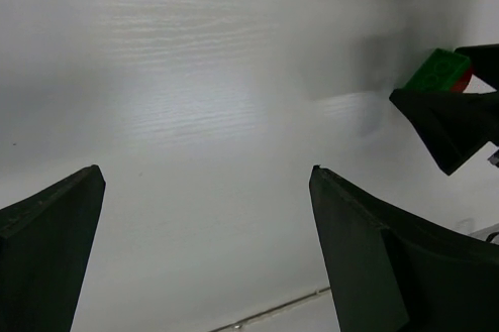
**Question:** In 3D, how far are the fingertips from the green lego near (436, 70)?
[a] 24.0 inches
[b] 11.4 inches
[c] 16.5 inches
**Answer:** b

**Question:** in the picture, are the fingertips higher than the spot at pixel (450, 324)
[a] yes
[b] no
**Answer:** a

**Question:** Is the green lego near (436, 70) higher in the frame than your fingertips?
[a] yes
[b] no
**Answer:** a

